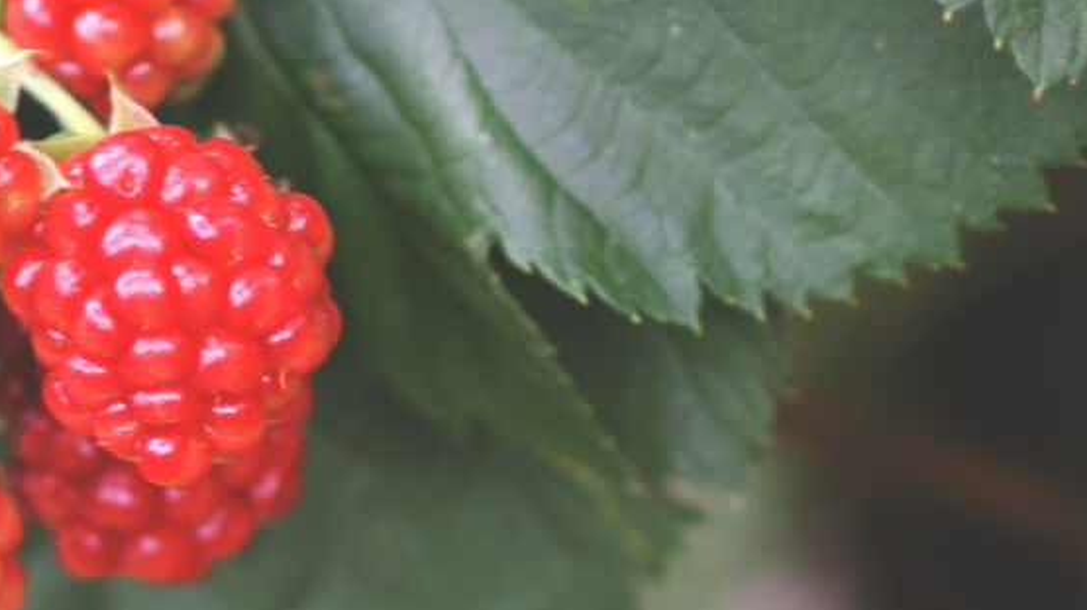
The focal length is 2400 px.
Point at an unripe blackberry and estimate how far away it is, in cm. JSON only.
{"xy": [173, 299], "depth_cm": 9.8}
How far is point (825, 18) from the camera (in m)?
0.116
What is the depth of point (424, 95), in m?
0.120
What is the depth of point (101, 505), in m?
0.114
